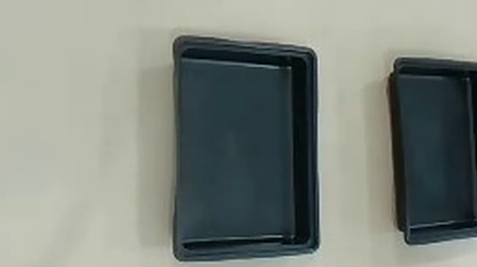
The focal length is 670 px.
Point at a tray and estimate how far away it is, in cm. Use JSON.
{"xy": [245, 97], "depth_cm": 60.9}
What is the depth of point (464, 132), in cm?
73.7
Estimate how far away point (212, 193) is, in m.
0.59
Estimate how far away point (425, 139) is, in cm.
71.1
